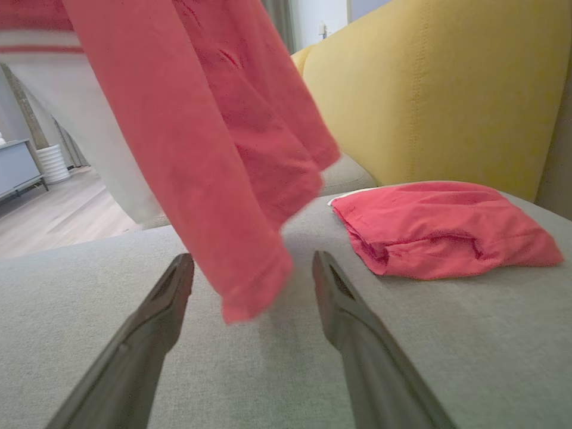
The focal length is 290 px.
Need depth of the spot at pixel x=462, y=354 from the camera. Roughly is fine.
8 in
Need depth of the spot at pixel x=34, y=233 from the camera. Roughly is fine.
63 in
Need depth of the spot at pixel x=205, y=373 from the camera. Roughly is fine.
8 in
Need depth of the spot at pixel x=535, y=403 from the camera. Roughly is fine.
7 in
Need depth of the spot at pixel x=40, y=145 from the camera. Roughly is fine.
111 in
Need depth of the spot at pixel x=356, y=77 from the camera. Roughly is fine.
31 in
